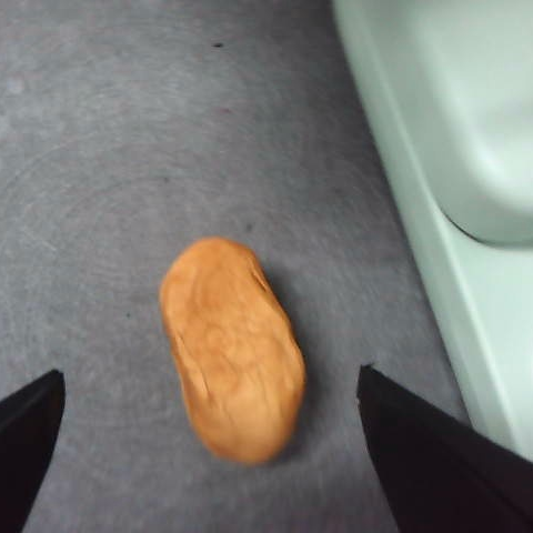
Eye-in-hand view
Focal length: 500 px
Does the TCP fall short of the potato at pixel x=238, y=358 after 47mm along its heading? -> Yes.
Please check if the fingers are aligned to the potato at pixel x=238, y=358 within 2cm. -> No.
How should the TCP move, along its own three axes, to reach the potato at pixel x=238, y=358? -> Right: 10mm, then down: 32mm, then forward: 63mm.
